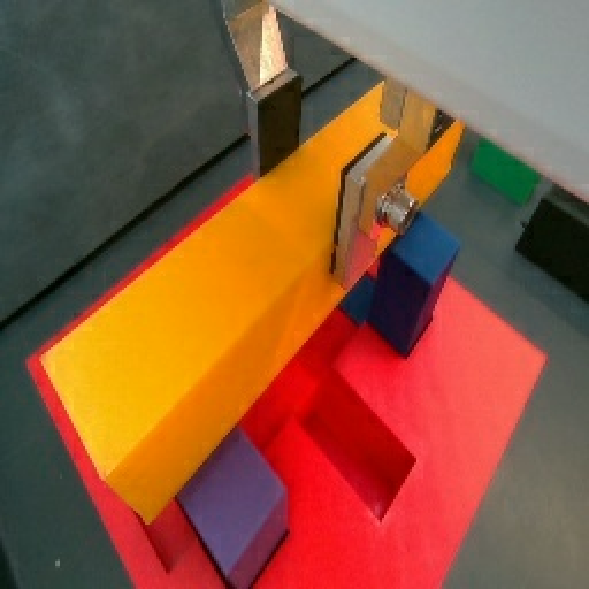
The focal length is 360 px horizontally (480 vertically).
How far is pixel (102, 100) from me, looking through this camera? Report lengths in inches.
~12.7 in.
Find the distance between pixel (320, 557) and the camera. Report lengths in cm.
~17.2 cm.
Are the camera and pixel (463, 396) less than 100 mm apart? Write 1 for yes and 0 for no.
0
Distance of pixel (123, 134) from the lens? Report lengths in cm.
~33.3 cm.
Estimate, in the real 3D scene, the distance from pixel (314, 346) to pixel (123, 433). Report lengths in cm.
~15.7 cm.
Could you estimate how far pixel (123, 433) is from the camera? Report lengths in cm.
~9.2 cm.
